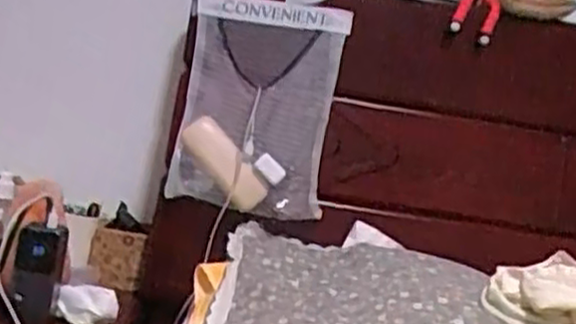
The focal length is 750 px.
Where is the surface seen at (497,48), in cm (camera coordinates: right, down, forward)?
(37.4, -20.3, 131.8)

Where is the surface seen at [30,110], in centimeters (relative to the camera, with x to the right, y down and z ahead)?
(-54.7, -11.0, 161.1)

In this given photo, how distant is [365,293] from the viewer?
3.260 feet

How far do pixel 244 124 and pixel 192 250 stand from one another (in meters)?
0.23

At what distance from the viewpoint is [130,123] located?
1.47m

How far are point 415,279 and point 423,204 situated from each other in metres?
0.29

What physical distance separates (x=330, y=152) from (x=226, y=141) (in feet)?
0.58

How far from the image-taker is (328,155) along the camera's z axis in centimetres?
127.1

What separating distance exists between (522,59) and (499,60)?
41 mm

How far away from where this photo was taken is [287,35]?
4.097ft

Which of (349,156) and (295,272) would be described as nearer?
(295,272)

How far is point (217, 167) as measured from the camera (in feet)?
4.04

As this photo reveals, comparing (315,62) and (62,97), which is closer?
(315,62)

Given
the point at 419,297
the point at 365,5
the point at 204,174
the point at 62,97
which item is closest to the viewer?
the point at 419,297

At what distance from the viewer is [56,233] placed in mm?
1045

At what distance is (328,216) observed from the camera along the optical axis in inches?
49.56

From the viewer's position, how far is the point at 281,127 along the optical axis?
1.25 metres

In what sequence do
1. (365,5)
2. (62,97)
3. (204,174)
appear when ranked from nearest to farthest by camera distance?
(204,174)
(365,5)
(62,97)

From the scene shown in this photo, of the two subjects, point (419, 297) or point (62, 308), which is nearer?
point (419, 297)

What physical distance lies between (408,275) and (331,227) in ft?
0.82

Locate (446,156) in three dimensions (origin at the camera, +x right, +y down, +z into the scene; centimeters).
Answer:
(27.9, -1.0, 130.2)

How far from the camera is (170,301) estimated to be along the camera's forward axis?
1231 mm

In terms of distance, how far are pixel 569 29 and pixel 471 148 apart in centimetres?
26.2
